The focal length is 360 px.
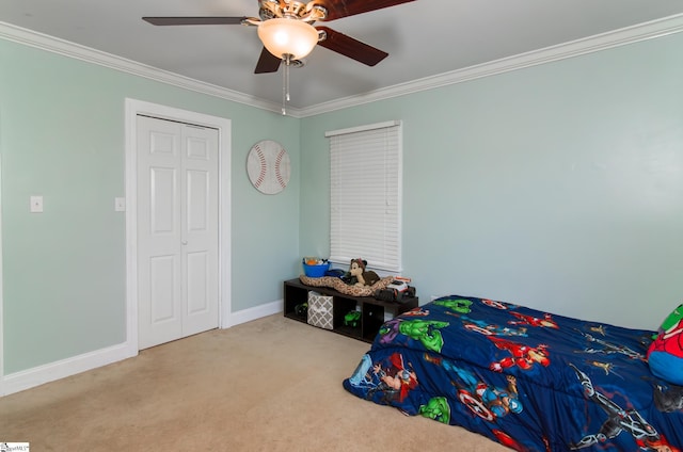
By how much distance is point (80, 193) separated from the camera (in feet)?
8.98

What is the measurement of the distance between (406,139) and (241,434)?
9.13ft

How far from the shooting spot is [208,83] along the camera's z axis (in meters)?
3.42

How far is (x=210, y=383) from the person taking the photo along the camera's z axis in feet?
8.47

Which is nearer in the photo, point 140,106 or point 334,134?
point 140,106

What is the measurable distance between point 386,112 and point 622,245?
228 centimetres

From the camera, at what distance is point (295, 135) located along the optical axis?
4387 mm

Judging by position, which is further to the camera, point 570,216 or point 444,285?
point 444,285

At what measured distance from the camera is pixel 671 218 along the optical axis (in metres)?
2.32

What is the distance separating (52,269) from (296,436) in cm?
216

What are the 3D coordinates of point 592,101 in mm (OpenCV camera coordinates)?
(1811, -896, 2561)

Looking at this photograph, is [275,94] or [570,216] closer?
[570,216]

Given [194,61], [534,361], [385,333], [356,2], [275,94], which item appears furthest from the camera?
[275,94]

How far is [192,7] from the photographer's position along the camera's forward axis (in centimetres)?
213

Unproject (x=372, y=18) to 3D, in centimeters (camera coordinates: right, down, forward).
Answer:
(20, -131, 225)

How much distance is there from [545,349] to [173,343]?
304 centimetres

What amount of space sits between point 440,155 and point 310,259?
1854mm

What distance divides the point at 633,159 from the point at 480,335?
163cm

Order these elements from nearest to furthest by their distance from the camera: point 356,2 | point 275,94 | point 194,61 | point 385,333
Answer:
point 356,2, point 385,333, point 194,61, point 275,94

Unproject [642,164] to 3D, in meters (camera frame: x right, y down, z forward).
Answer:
(2.04, -0.42, 2.40)

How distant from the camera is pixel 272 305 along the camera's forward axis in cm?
419

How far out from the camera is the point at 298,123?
443cm

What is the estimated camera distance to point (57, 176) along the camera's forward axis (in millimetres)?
2625
